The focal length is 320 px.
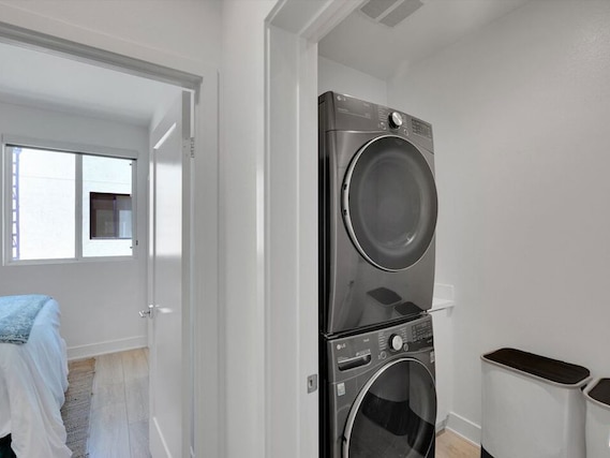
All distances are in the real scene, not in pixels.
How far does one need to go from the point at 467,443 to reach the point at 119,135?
448cm

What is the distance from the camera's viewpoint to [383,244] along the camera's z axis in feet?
4.16

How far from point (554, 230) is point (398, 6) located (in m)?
1.48

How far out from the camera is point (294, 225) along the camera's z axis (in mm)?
1027

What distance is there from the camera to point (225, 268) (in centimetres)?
138

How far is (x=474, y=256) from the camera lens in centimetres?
203

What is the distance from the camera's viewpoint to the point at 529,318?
1.76 m

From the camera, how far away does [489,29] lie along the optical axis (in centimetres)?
193

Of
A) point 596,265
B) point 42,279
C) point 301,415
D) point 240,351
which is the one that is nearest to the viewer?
point 301,415

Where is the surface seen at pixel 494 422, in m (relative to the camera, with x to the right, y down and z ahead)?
(1.01, 1.02, 1.65)

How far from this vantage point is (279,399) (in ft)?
3.24

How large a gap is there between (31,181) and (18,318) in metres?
1.97

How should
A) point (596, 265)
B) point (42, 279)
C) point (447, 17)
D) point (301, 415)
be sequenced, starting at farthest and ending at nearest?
1. point (42, 279)
2. point (447, 17)
3. point (596, 265)
4. point (301, 415)

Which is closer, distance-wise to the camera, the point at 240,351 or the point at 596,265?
the point at 240,351

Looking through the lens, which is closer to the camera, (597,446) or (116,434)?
(597,446)

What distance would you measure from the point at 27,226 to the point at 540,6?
4738 millimetres

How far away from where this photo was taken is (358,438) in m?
1.18

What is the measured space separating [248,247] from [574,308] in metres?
1.67

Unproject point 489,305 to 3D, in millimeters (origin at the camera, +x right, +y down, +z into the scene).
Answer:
(1157, 477, 1945)

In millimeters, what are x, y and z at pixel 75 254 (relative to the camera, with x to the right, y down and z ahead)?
(-2589, 292, 3723)

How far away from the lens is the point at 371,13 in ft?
5.84

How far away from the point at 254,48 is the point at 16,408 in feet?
7.39

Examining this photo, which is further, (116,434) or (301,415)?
(116,434)
